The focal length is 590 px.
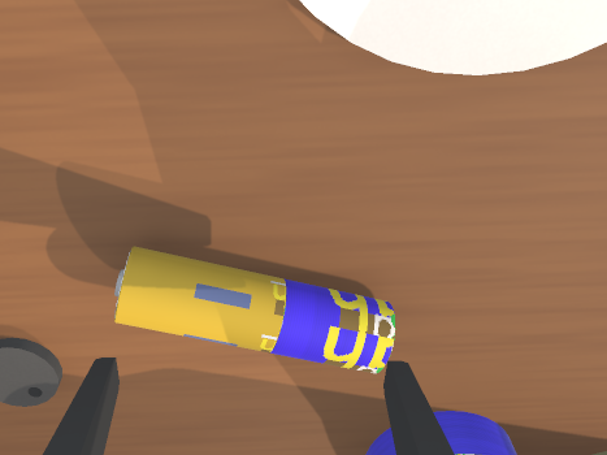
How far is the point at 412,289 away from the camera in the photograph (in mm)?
154

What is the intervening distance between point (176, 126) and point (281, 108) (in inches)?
0.91

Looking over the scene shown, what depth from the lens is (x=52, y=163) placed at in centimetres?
12.8

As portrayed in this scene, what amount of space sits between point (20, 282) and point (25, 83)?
0.053m

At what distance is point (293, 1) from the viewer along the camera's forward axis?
0.373ft

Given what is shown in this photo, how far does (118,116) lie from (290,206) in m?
0.044

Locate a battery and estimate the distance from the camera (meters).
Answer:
[254, 311], 0.133 meters

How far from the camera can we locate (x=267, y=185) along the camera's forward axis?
0.135 meters

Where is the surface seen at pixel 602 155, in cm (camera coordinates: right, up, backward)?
(6.7, 1.6, -13.7)

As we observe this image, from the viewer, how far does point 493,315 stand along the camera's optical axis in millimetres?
160

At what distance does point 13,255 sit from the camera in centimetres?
14.0

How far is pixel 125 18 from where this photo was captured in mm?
113

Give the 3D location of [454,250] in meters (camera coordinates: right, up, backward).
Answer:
(0.037, -0.006, -0.148)

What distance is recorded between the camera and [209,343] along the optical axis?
6.27 inches

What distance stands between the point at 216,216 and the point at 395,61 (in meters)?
0.053
